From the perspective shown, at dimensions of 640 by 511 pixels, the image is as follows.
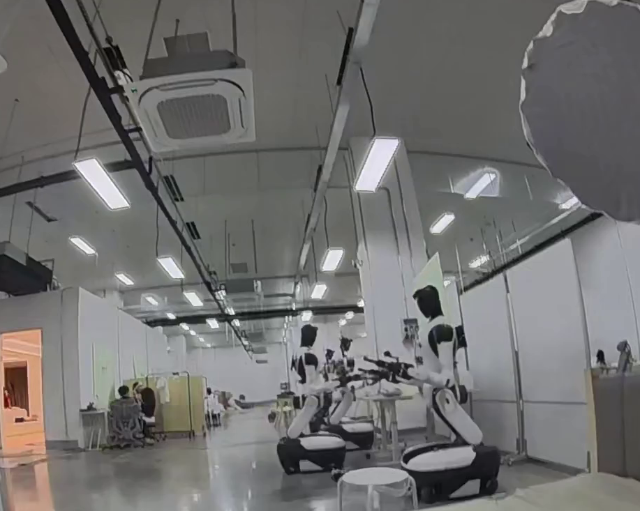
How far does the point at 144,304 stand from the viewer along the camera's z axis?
867.0 centimetres

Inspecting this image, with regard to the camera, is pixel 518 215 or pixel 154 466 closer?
pixel 154 466

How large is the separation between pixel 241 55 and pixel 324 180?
8.250ft

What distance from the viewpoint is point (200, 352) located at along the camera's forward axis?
8.306m

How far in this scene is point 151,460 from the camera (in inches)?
194.21

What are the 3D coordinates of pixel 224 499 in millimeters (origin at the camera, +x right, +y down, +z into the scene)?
(-812, 2057, 2851)

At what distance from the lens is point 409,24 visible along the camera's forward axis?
4818 millimetres

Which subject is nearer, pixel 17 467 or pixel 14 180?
pixel 17 467

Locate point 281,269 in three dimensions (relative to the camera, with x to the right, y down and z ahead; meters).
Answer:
(-0.935, 0.331, 9.736)

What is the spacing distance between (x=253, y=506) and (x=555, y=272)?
10.106 ft

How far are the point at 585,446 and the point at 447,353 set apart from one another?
133.7 cm

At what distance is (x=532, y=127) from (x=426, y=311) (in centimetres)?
172.7

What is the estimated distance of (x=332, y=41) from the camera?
510.6 cm

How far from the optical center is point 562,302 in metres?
2.791

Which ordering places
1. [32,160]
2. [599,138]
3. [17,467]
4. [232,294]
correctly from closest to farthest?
[599,138] < [17,467] < [32,160] < [232,294]

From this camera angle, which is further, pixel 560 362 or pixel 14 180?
pixel 14 180

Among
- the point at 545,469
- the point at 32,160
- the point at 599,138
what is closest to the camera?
the point at 599,138

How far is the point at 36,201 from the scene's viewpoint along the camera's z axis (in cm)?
726.4

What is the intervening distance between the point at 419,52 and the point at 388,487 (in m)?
5.668

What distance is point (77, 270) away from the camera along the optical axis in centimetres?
862.4

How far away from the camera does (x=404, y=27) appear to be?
192.32 inches

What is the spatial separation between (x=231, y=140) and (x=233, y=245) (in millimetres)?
6087

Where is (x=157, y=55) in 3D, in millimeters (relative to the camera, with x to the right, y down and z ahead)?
(-2095, -2886, 4847)
